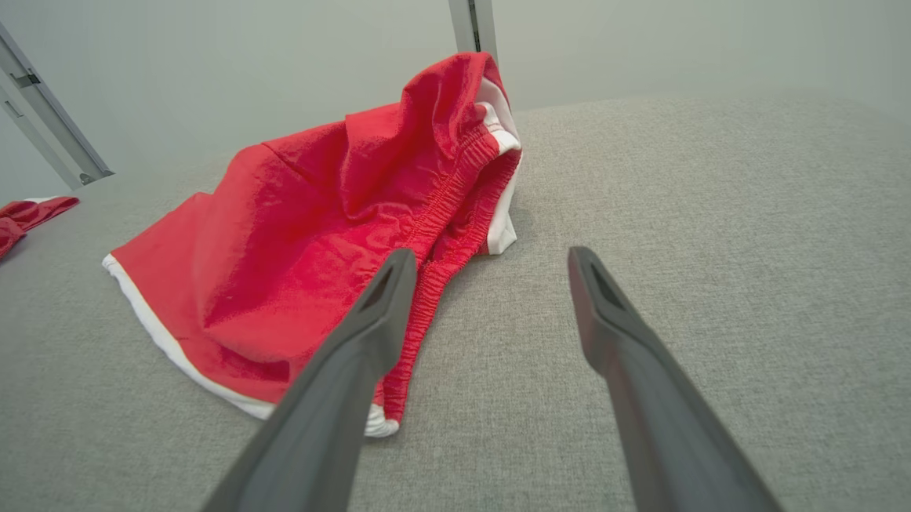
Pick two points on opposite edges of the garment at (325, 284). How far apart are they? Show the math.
Physical size: about 21.8 cm
Endpoints: (199, 383), (516, 136)
Apparent size = sqrt((516 - 199)^2 + (383 - 136)^2) = 402 px
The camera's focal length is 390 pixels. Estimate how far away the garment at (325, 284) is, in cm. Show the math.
Distance from the camera = focal length * physical size / apparent size = 390 * 21.8 / 402 = 21.1 cm
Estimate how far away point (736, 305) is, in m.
0.203
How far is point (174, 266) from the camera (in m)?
0.286
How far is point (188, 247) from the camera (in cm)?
29.9
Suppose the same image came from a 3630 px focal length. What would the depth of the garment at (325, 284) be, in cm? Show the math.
Distance from the camera = focal length * physical size / apparent size = 3630 * 21.8 / 402 = 196.9 cm
